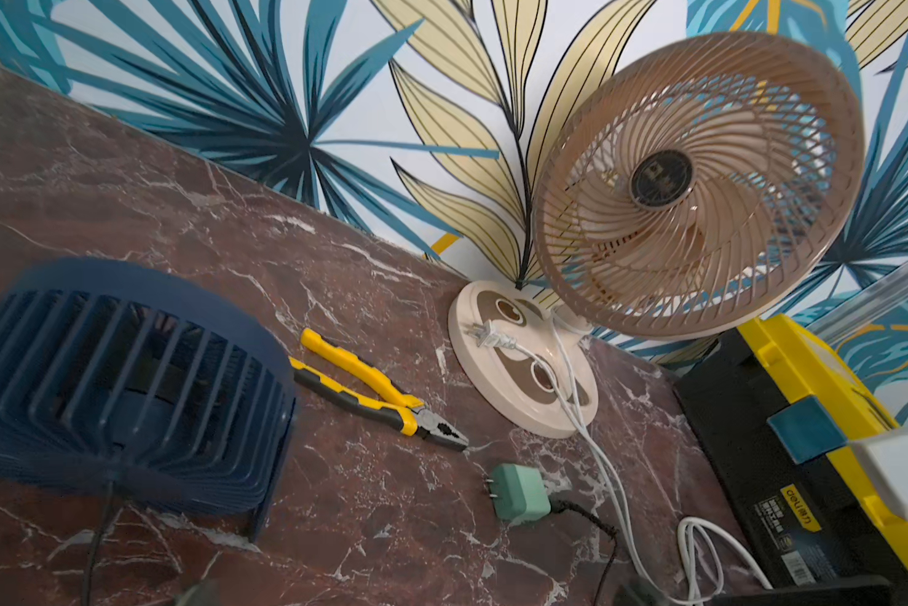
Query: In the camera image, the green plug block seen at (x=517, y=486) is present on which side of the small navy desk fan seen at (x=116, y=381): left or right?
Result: right
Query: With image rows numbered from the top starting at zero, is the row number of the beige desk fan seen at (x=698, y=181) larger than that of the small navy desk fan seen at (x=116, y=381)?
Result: no
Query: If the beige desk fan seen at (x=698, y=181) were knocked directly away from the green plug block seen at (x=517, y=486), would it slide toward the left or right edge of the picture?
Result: right
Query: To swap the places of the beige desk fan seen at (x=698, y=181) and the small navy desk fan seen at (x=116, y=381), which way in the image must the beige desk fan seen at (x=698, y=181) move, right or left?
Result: left
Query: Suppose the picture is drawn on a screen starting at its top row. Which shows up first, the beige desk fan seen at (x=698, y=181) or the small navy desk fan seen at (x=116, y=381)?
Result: the beige desk fan
